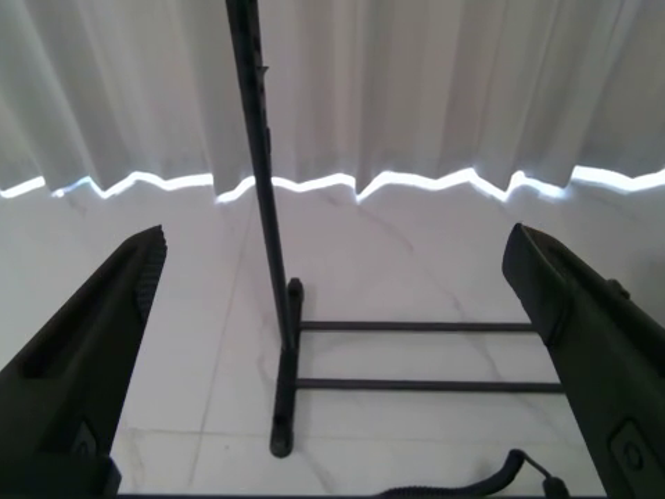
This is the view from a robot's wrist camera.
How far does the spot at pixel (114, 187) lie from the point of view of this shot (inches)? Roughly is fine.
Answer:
around 55 in
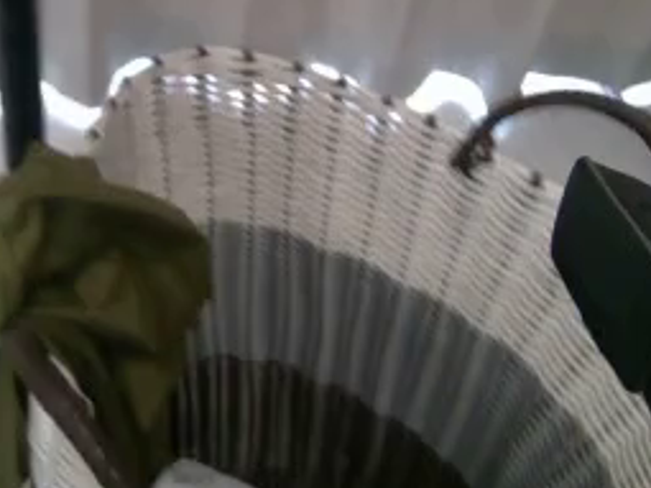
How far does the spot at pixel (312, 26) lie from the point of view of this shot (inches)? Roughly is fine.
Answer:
around 49 in
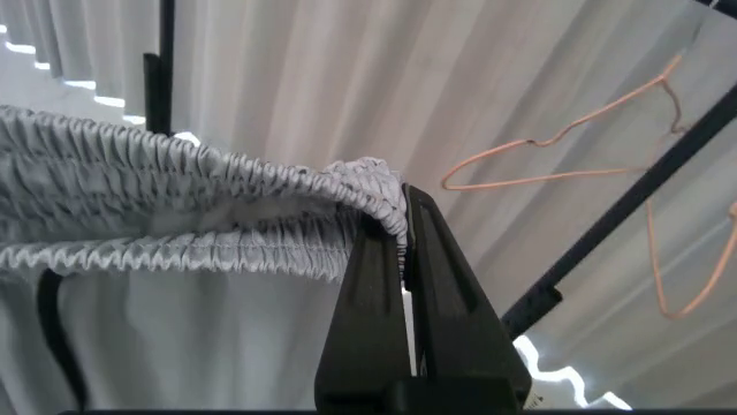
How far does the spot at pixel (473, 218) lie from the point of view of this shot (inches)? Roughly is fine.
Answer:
around 50 in
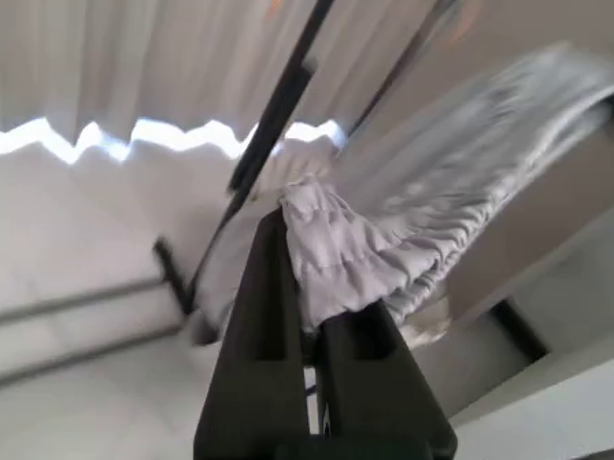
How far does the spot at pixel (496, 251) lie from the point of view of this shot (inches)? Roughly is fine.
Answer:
around 60 in
